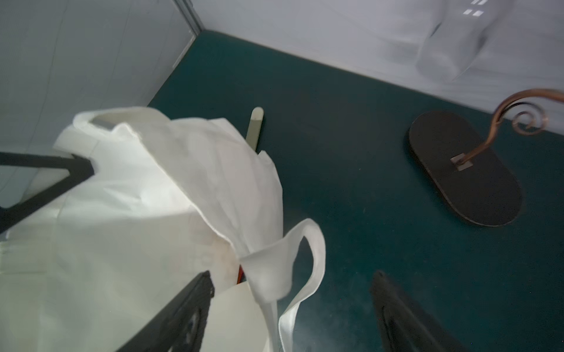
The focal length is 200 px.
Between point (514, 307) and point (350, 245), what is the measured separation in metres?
0.247

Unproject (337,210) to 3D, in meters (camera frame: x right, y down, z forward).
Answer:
(0.101, 0.068, 0.383)

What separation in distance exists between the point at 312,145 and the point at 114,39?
19.85 inches

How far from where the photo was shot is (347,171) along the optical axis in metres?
0.407

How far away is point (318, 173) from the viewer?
41.5 cm

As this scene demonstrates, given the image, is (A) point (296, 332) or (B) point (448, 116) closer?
(A) point (296, 332)

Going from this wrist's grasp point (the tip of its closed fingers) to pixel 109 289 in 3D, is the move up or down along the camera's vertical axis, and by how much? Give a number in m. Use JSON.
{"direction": "down", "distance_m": 0.060}

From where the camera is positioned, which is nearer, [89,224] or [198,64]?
[89,224]

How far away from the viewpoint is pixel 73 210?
191mm

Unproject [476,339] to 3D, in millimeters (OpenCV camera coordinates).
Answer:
(284, 231, 293)

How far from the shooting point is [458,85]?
15.96 inches

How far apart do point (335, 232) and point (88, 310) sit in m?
0.334

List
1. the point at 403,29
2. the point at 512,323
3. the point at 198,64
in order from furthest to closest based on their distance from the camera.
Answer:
1. the point at 198,64
2. the point at 403,29
3. the point at 512,323

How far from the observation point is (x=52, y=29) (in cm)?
36.9

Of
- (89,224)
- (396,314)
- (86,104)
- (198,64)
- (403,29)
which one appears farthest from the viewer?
(198,64)

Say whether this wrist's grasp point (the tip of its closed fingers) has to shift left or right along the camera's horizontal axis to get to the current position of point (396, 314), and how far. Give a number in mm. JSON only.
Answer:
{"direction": "right", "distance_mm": 39}

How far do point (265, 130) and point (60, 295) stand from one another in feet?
1.264

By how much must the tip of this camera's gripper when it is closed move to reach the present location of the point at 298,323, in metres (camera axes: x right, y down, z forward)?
(0.021, 0.184, 0.236)

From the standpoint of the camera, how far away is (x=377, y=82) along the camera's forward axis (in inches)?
18.56

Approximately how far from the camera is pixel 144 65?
51.7cm

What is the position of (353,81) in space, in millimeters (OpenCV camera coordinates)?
(165, -207, 482)

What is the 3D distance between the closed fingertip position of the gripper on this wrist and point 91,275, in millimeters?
219

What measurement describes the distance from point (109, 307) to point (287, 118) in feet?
1.349

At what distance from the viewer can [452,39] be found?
0.233 meters

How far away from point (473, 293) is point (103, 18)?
847 millimetres

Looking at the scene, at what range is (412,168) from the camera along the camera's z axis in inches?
15.33
